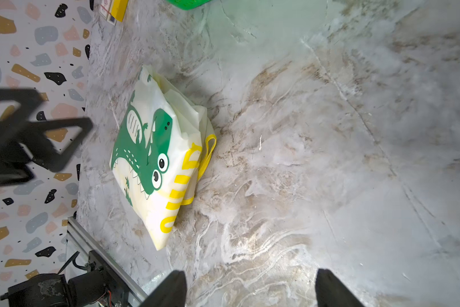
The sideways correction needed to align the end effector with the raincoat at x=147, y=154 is 15 centimeters to the left.
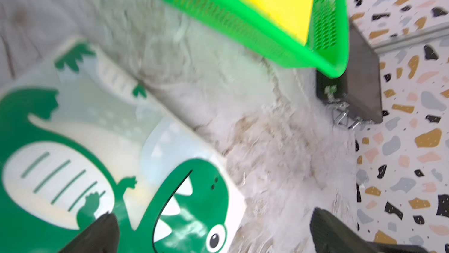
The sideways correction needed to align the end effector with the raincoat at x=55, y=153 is 11 centimeters to the left.
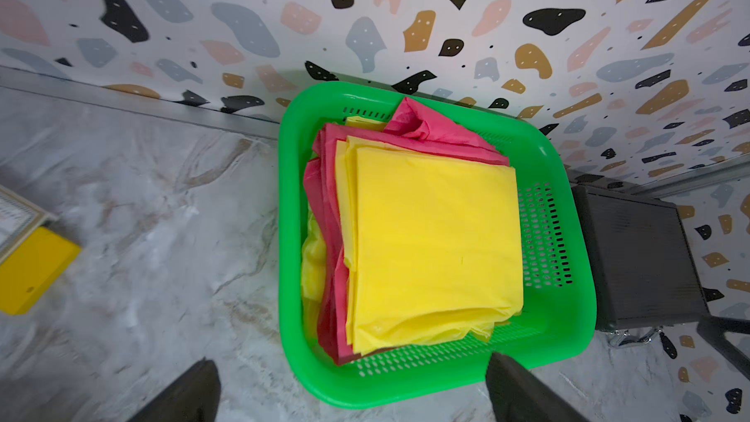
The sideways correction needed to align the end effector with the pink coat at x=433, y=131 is 8 centimeters to the right.
